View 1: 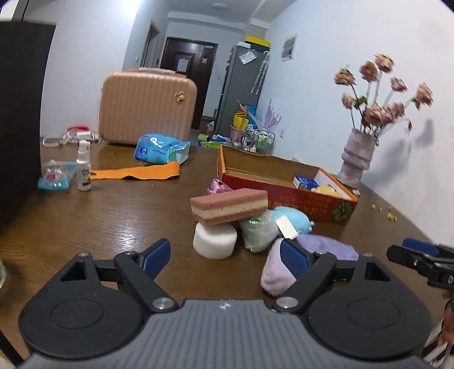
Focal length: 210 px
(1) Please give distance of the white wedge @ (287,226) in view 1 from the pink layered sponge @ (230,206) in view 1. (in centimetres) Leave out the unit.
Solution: 9.5
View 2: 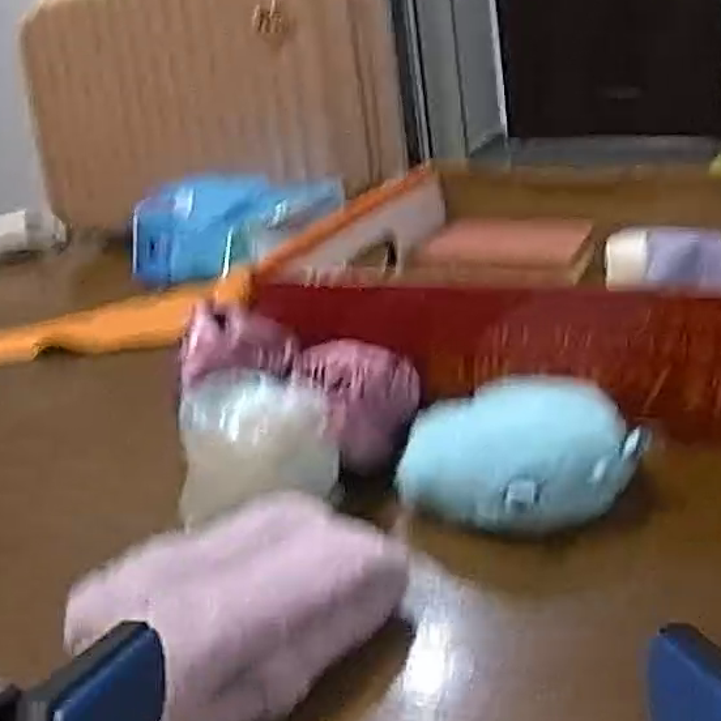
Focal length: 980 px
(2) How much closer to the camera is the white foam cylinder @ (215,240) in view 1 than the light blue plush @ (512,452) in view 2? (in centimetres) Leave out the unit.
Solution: 7.1
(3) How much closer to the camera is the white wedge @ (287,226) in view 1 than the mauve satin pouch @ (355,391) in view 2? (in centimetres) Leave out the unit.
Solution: 8.6
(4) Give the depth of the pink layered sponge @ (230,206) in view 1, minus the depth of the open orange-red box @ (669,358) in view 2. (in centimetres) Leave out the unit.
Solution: -9.8
